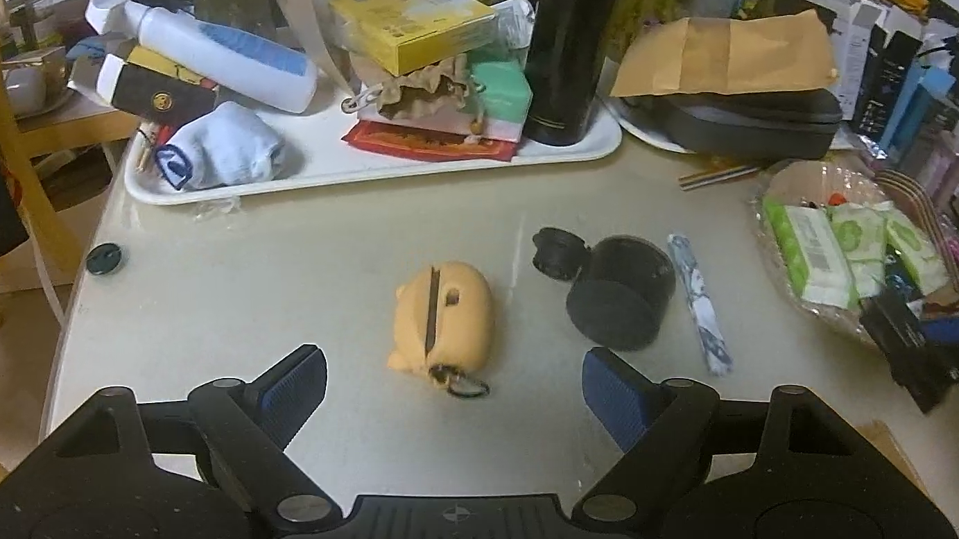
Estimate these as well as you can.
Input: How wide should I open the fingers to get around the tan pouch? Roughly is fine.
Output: ~2 in
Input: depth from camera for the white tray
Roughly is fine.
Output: ~14 in
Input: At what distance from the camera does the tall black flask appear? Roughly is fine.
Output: ~14 in
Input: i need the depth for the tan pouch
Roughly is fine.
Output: ~10 in
